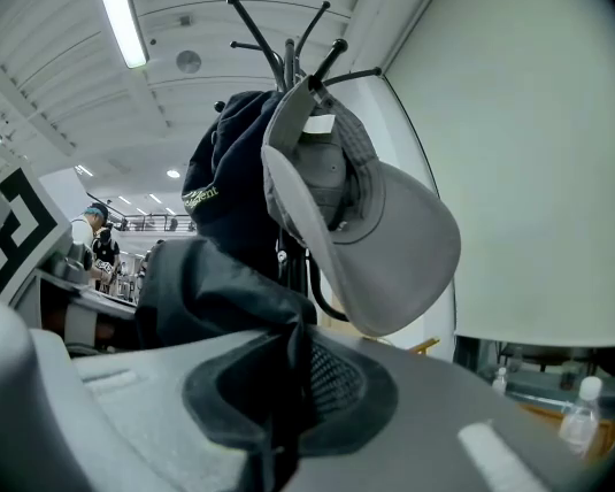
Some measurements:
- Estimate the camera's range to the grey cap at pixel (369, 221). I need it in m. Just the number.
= 0.158
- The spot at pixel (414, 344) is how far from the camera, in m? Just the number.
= 0.667
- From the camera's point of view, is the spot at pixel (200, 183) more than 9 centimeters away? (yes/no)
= yes
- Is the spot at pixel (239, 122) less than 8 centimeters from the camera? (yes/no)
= no
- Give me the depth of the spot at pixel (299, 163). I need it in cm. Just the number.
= 15.6
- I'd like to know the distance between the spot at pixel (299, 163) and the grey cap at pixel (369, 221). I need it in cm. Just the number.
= 8.6
